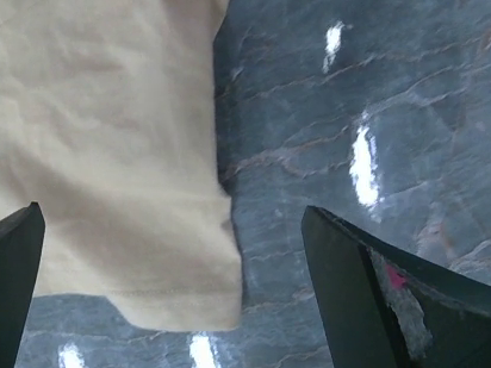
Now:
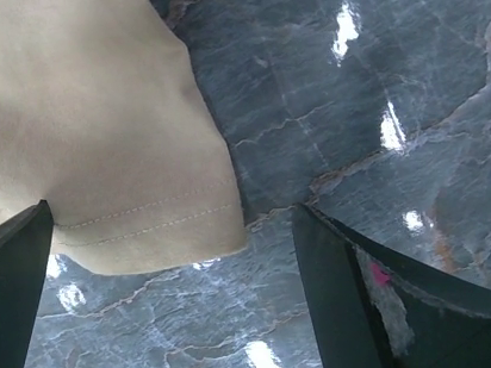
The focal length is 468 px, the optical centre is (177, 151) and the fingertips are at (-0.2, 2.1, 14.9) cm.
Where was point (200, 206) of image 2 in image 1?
[216, 296]
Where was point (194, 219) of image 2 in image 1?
[210, 304]
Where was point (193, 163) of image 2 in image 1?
[216, 266]
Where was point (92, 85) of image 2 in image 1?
[159, 201]
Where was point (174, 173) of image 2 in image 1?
[202, 270]
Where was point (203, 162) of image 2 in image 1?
[223, 267]
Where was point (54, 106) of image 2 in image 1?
[130, 208]
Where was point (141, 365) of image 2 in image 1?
out of view
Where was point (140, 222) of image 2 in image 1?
[174, 299]
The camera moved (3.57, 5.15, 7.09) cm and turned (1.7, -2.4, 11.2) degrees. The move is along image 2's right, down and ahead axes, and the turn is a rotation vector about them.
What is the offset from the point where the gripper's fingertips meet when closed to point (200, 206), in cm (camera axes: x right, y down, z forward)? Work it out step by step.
In image 1: (216, 296)
Lens distortion: small
Corrected for the turn = (216, 296) rotated by (-1.7, 2.4, -11.2) degrees = (265, 300)
Parallax in y = 300 − 206 = 94 px
Pixels from centre = 300 − 151 = 149 px
Depth = (focal length × move down − pixels from centre × move ahead) ÷ parallax = (468 × 5.15 − 149 × 7.09) ÷ 94 = (2410.2 − 1056.41) ÷ 94 = 1353.79 ÷ 94 = 14.4 cm
Right of the camera = (x − centre x) × depth ÷ focal length = (200 − 177) × 14.4 ÷ 468 = 0.7 cm
Down from the camera = (y − centre y) × depth ÷ focal length = (206 − 151) × 14.4 ÷ 468 = 1.7 cm
From the fingertips = (right, down, depth) − fingertips = (0.7, 1.7, 14.4) − (-0.2, 2.1, 14.9) = (0.9, -0.4, -0.5) cm
Between the fingers? yes
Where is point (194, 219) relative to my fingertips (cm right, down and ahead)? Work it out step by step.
In image 1: (210, 304)
Lens distortion: small
Corrected for the turn = (210, 304) rotated by (-1.7, 2.4, -11.2) degrees = (261, 309)
Parallax in y = 309 − 219 = 90 px
Pixels from centre = 309 − 151 = 158 px
Depth = (focal length × move down − pixels from centre × move ahead) ÷ parallax = (468 × 5.15 − 158 × 7.09) ÷ 90 = (2410.2 − 1120.22) ÷ 90 = 1289.98 ÷ 90 = 14.3 cm
Right of the camera = (x − centre x) × depth ÷ focal length = (194 − 177) × 14.3 ÷ 468 = 0.5 cm
Down from the camera = (y − centre y) × depth ÷ focal length = (219 − 151) × 14.3 ÷ 468 = 2.1 cm
From the fingertips = (right, down, depth) − fingertips = (0.5, 2.1, 14.3) − (-0.2, 2.1, 14.9) = (0.7, 0.0, -0.6) cm
Between the fingers? yes
